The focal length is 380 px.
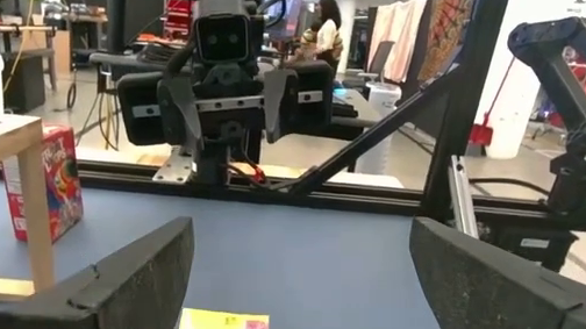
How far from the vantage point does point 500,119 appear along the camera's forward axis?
401.6 cm

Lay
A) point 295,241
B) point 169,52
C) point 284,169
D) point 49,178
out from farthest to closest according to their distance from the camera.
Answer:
point 169,52 → point 284,169 → point 295,241 → point 49,178

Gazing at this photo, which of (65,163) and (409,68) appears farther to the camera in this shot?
(409,68)

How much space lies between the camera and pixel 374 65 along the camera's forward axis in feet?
13.94

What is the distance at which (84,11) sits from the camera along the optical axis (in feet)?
13.37

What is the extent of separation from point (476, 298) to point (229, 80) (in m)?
0.28

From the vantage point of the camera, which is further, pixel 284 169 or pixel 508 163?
pixel 508 163

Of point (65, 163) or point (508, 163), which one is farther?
point (508, 163)

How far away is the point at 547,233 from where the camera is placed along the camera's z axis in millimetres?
625

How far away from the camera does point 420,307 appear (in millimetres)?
396

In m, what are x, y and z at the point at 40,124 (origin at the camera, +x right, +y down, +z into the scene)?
(-0.203, -0.032, 0.288)

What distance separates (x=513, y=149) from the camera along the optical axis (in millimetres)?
4074

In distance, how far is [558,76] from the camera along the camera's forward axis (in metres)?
0.69

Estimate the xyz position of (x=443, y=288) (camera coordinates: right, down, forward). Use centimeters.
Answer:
(3.6, 3.0, 9.2)

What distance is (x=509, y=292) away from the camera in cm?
7.1

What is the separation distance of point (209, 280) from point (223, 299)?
0.03 meters

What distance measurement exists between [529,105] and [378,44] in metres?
1.64

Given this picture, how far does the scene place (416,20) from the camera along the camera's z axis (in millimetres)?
3943

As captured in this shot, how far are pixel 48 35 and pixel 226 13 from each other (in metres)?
4.74

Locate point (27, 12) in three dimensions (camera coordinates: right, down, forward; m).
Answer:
(-2.880, -1.653, 3.875)

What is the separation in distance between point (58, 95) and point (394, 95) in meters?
3.88

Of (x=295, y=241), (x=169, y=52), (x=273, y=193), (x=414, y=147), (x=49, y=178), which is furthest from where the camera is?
(x=414, y=147)

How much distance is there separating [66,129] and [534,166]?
4.58 meters
